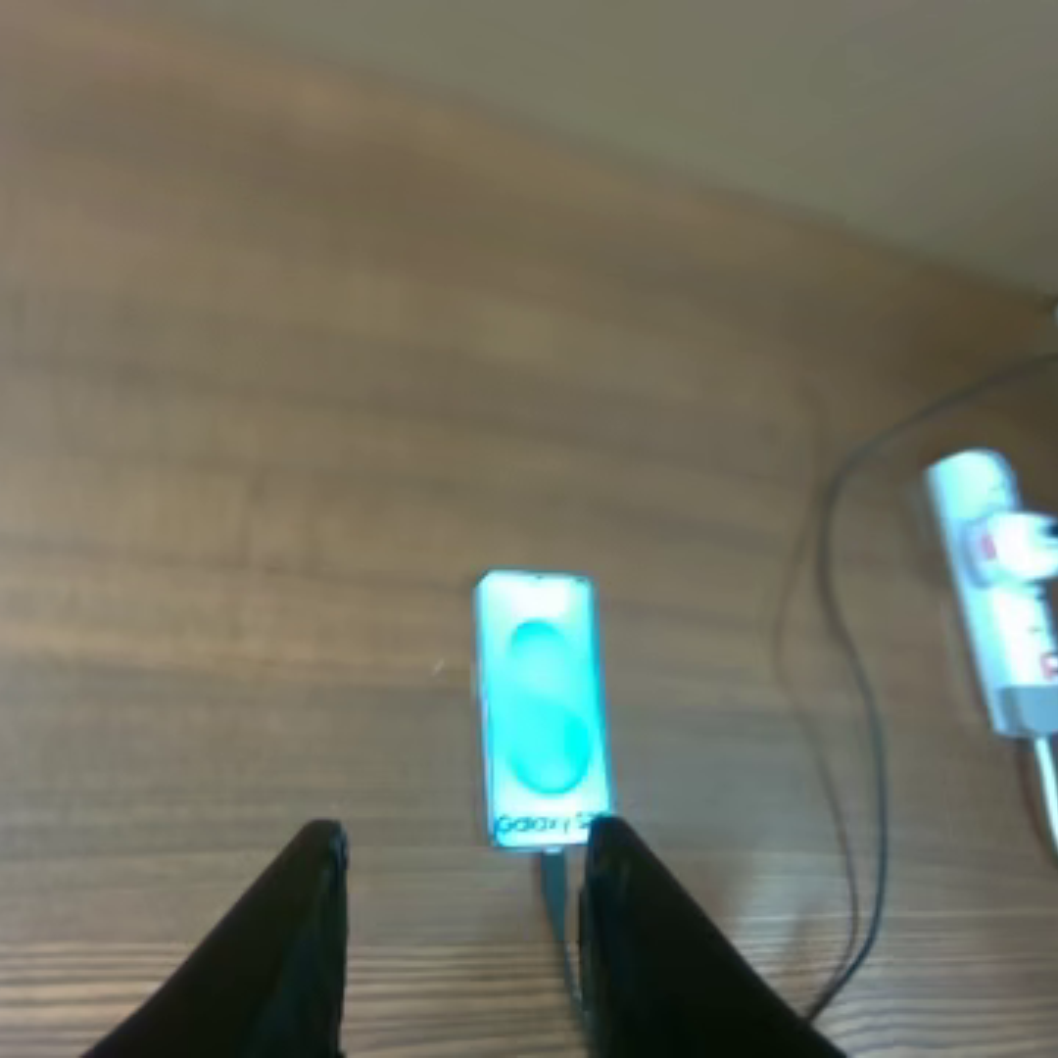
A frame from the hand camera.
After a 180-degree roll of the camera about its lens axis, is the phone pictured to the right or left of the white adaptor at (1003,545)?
Right
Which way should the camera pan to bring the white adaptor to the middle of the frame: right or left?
Right
